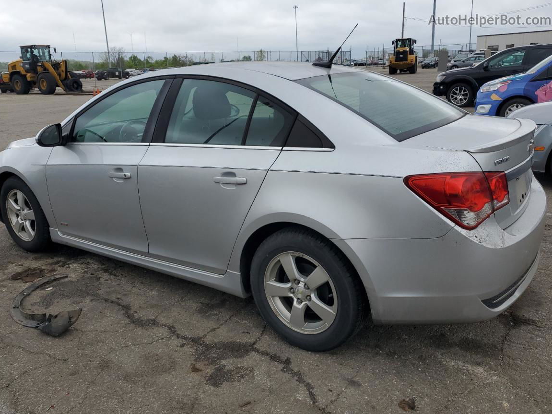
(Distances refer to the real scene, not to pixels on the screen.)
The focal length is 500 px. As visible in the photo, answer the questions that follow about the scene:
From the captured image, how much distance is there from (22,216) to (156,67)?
43802 mm

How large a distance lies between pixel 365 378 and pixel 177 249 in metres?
1.41

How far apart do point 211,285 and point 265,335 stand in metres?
0.46

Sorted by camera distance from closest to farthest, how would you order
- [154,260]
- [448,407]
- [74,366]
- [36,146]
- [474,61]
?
[448,407], [74,366], [154,260], [36,146], [474,61]

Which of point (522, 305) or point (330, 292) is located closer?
point (330, 292)

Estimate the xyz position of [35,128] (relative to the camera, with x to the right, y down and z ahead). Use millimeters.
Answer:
(-6398, -2090, 13216)

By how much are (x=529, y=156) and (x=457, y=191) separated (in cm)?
87

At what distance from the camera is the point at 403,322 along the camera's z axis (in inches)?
95.8

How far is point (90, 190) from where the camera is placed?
357 cm

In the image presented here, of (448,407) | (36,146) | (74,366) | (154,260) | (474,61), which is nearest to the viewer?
(448,407)

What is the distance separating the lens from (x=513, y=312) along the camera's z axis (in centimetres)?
307

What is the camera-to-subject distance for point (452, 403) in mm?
2301

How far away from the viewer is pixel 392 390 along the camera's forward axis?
2.42 m

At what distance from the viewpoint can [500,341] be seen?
9.10 ft

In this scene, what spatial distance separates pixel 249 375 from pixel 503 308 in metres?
1.32

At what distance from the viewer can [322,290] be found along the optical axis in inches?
105

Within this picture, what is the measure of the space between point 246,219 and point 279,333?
69 cm

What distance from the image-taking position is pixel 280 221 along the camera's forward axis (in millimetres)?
2585

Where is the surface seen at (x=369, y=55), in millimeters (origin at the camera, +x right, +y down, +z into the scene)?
(12567, -20366, 66859)

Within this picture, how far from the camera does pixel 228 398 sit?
95.0 inches

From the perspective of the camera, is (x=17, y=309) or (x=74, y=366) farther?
(x=17, y=309)

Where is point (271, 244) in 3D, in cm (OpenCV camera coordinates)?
(-2, 20, 267)
